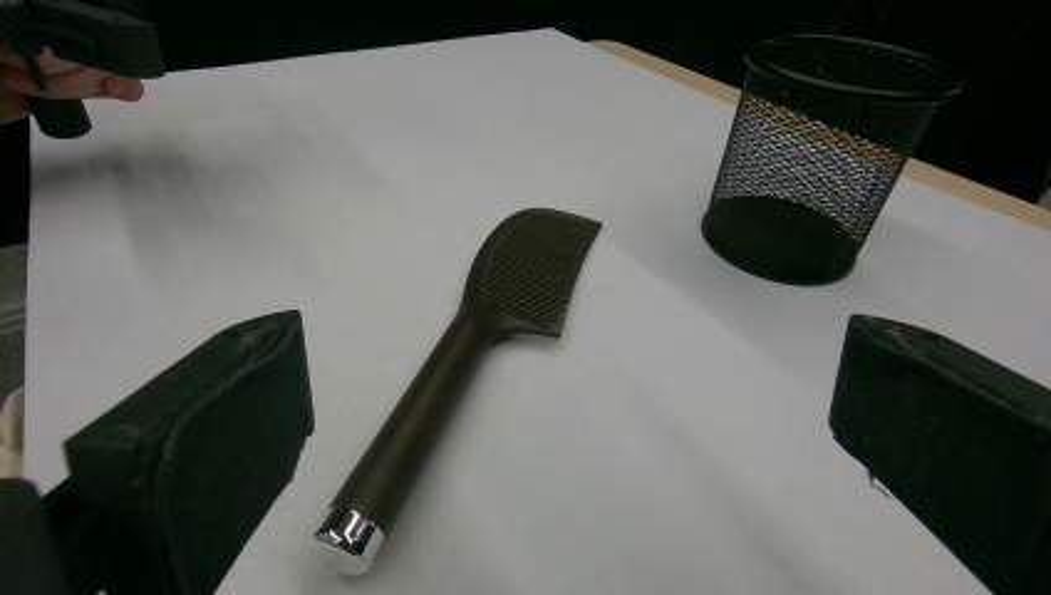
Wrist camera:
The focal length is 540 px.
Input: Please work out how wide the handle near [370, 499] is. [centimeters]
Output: 1.8 cm
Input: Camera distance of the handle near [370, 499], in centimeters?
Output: 15.5 cm
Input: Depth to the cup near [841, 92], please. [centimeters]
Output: 21.8 cm
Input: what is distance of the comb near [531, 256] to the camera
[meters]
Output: 0.275 m
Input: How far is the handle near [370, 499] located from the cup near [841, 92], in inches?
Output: 9.2 in
